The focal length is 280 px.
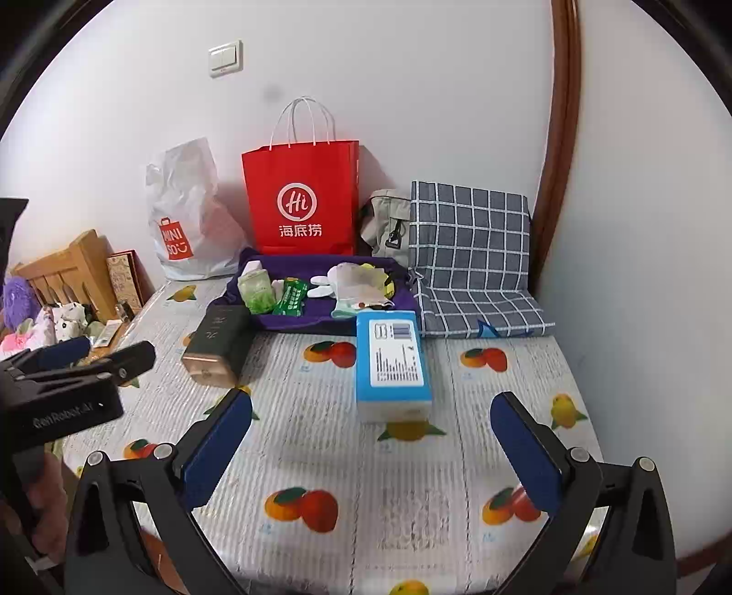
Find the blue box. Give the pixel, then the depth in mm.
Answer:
[394,362], 351 mm

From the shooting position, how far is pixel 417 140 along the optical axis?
0.56 metres

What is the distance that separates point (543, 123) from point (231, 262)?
32.93 inches

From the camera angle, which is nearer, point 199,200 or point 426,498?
point 426,498

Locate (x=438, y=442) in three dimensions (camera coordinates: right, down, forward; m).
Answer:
(0.084, 0.165, 0.321)

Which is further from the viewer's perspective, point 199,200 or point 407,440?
point 199,200

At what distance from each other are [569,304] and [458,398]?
1.432ft

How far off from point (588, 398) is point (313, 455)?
0.58m

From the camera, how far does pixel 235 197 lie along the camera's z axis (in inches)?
24.83

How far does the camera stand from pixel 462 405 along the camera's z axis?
36.6 cm

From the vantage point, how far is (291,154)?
476mm

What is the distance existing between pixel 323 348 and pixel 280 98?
557 millimetres

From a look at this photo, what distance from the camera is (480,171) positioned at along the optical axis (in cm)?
59.5

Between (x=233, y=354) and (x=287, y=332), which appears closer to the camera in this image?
(x=233, y=354)

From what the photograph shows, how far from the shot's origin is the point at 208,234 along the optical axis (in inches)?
19.85

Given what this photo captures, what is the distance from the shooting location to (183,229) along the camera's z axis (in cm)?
47.4

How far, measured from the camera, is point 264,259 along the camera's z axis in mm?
598

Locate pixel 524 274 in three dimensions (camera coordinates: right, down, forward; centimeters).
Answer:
(33.1, -7.9, 54.4)
